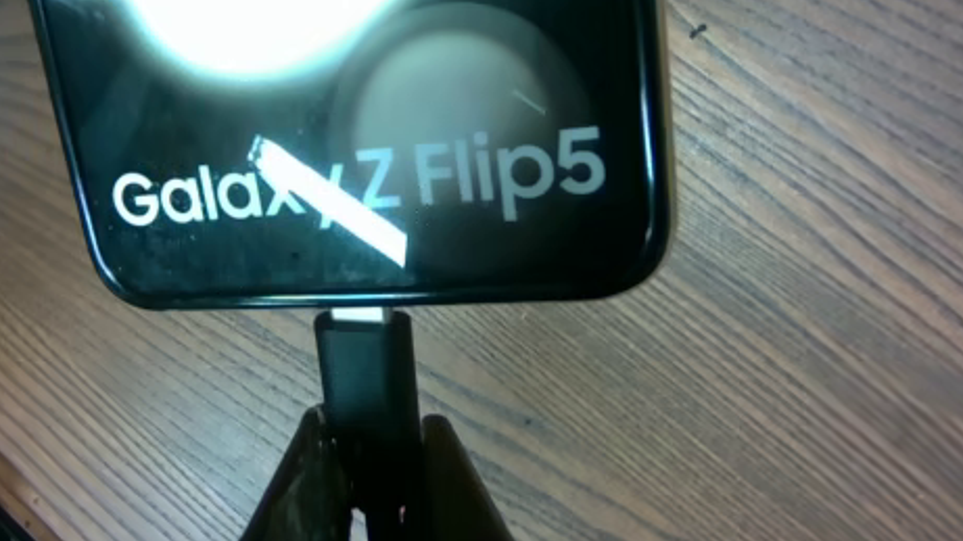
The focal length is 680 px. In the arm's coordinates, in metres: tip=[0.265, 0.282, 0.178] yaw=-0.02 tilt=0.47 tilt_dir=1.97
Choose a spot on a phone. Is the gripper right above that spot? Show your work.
Phone: at (347, 3)
Where the gripper would land: (397, 448)
Gap right in the image ≈ 0.001 m
Gap up in the image ≈ 0.055 m
Image right, in the arm's axes = (cos(yaw), sin(yaw)) = (cos(-0.02), sin(-0.02)) = (1.000, -0.020)
Image up, in the arm's axes = (-sin(yaw), cos(yaw)) = (0.020, 1.000)
Move = gap right × image right + gap up × image up = 0.001 × (1.000, -0.020) + 0.055 × (0.020, 1.000) = (0.002, 0.055) m
Target = tip + move = (0.265, 0.282) + (0.002, 0.055) = (0.267, 0.337) m
Distance to move = √(0.002² + 0.055²) = 0.055 m
Lined up (within 0.02 m)? 0.055 ≥ 0.02, so no
